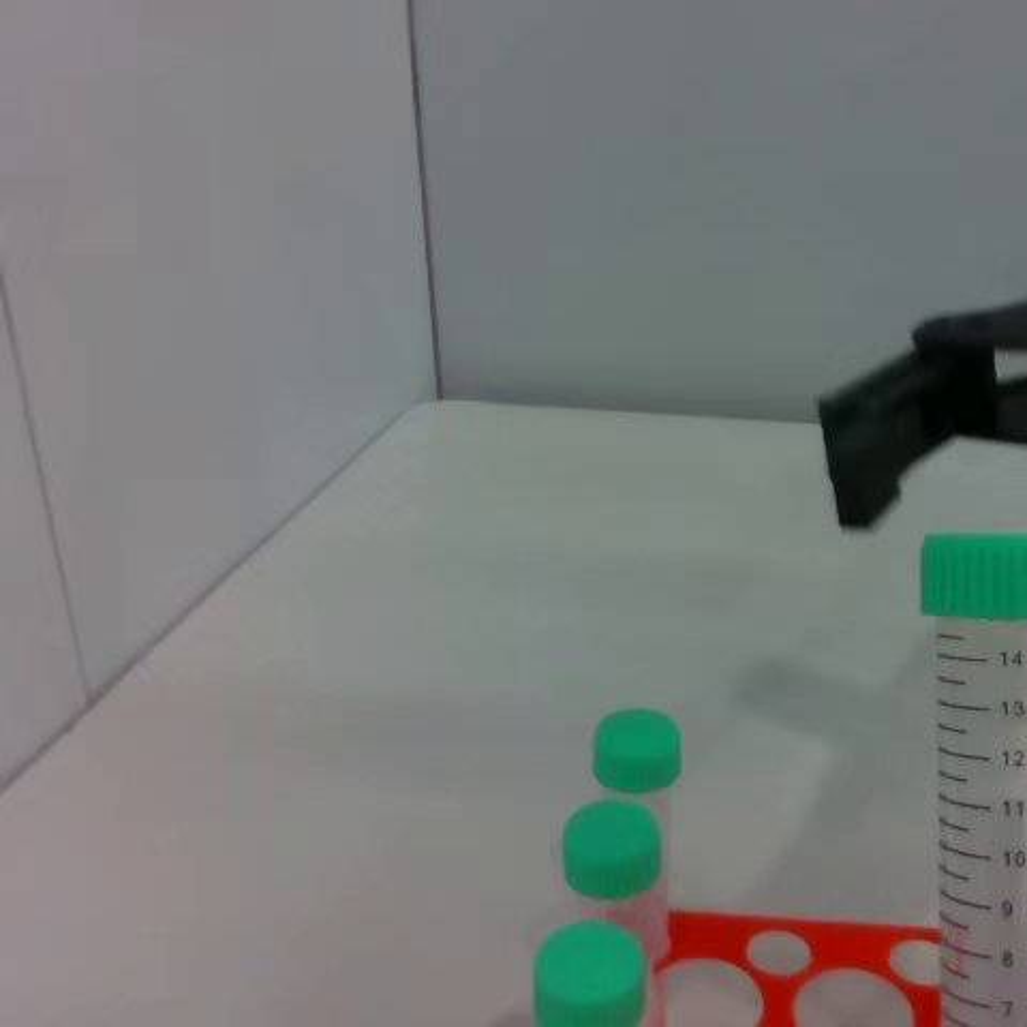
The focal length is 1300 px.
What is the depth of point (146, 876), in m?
0.438
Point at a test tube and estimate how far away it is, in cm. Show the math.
Position in the image: (591, 963)
Opposite edges: (535, 974), (645, 974)
Size in pixels = 645 - 535 = 110 px
Real size ≈ 2.0 cm
Distance from the camera = focal length * real size / size in pixels = 1300 * 2.0 / 110 = 23.6 cm
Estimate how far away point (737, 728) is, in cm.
52.1
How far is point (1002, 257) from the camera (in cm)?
78.4
